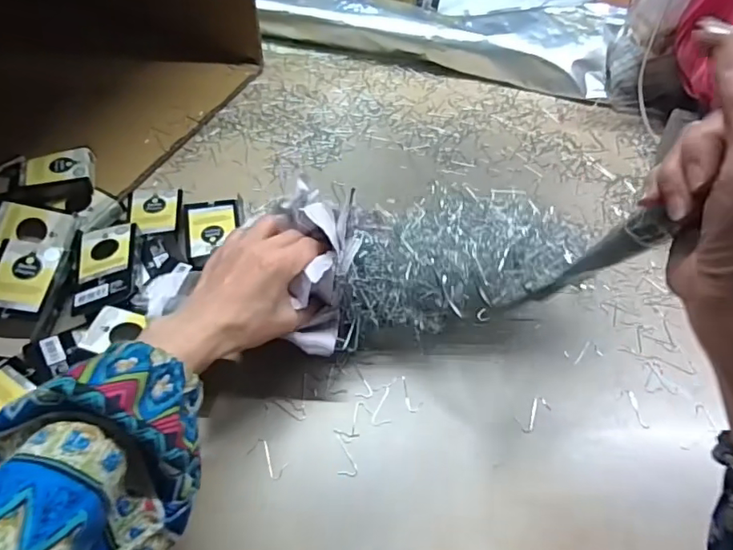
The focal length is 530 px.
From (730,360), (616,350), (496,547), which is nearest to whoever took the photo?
(730,360)

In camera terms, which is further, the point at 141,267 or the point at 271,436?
the point at 141,267

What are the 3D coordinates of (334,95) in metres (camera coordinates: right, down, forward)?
(-0.043, -0.243, 0.710)

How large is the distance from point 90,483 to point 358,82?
59.7cm

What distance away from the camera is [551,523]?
1.294 feet

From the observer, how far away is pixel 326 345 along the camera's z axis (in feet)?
1.396

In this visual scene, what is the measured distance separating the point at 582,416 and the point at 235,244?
0.326 meters

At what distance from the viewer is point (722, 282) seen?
0.720 feet

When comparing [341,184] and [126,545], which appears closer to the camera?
[126,545]

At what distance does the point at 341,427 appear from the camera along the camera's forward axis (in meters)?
0.441

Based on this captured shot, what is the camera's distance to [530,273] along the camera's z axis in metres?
0.429

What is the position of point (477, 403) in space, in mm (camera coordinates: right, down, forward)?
(97, 112, 458)

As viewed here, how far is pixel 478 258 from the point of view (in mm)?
433

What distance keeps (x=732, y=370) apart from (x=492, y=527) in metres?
0.227

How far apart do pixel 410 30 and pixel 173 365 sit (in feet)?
1.877

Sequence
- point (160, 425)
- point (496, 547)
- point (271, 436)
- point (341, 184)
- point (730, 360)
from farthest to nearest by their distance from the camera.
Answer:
1. point (341, 184)
2. point (271, 436)
3. point (496, 547)
4. point (160, 425)
5. point (730, 360)

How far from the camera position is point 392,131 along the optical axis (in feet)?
2.191

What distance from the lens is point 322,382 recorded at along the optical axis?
0.464 m

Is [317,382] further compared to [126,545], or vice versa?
[317,382]

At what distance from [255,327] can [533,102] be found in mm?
515

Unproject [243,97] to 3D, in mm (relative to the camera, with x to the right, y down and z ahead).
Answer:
(-163, -235, 699)

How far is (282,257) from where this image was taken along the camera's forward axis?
403 millimetres

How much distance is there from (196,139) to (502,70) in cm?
41.3
